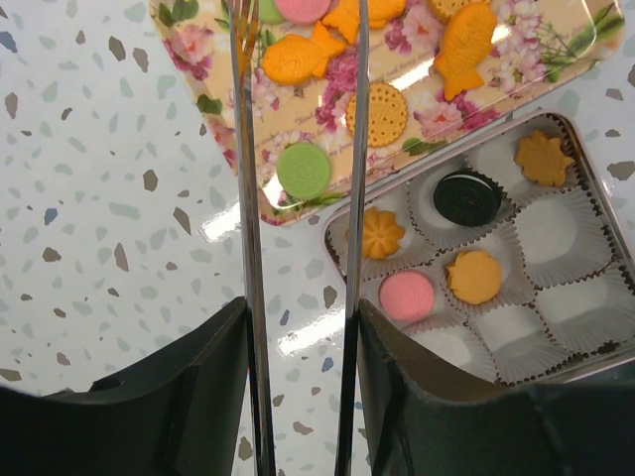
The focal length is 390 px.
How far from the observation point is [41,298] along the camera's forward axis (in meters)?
0.380

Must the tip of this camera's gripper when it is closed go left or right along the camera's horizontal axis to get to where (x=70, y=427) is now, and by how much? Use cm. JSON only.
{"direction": "left", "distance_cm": 2.1}

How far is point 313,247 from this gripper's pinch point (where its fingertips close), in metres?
0.187

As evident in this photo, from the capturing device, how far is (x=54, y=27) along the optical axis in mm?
328

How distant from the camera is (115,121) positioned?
0.336m

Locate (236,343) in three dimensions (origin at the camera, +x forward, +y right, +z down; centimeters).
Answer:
(11.5, -2.6, 3.1)

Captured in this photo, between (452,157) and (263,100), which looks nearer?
(452,157)

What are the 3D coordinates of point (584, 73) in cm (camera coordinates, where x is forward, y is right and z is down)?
(28.3, 19.3, -12.4)

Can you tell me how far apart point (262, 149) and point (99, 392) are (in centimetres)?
27.8

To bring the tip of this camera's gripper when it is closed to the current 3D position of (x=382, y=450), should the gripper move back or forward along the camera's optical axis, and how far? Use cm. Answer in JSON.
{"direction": "back", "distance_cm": 6.4}

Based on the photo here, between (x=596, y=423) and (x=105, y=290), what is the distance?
41.0 cm

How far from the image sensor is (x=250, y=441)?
37.9 centimetres

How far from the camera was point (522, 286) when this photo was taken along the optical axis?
292 mm

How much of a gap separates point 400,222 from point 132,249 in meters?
0.244

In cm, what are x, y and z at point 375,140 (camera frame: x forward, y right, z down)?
(29.7, 4.0, -7.8)

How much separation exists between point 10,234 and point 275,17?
323 millimetres

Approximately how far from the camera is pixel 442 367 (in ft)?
0.269

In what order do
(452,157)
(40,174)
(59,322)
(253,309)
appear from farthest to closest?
(59,322) → (40,174) → (452,157) → (253,309)

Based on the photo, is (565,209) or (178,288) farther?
(178,288)

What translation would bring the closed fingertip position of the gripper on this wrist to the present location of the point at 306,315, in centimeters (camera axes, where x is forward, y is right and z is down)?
(19.9, -0.8, 4.2)

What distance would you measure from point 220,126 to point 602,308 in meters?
0.339

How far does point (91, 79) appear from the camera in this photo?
33.2cm

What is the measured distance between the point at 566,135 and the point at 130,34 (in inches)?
13.62

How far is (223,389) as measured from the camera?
0.330 ft

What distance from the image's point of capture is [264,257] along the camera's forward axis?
1.121 ft

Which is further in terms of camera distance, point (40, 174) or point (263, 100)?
point (40, 174)

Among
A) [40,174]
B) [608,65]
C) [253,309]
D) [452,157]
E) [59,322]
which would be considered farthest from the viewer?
[59,322]
